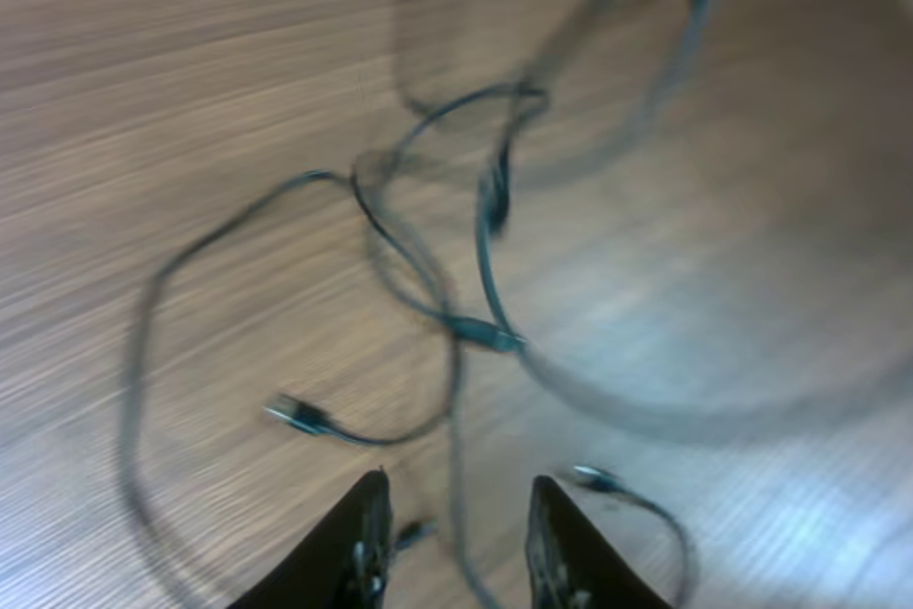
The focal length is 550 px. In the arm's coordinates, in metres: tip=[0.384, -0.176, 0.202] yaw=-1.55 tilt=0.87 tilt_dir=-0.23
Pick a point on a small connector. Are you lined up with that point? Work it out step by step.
Small connector: pixel (289, 408)
Going straight down, the gripper lands at: (344, 514)
Gap right in the picture ≈ -0.034 m
Gap up in the picture ≈ 0.054 m
Picture right, in the arm's axes = (cos(yaw), sin(yaw)) = (cos(-1.55), sin(-1.55)) = (0.021, -1.000)
Picture up, in the arm's axes = (-sin(yaw), cos(yaw)) = (1.000, 0.021)
Move = gap right · picture right + gap up · picture up = -0.034 · (0.021, -1.000) + 0.054 · (1.000, 0.021) = (0.053, 0.035) m
Target = tip + move = (0.384, -0.176) + (0.053, 0.035) = (0.437, -0.141) m
Distance to move = √(0.053² + 0.035²) = 0.064 m
Lined up (within 0.02 m)? 0.064 ≥ 0.02, so no
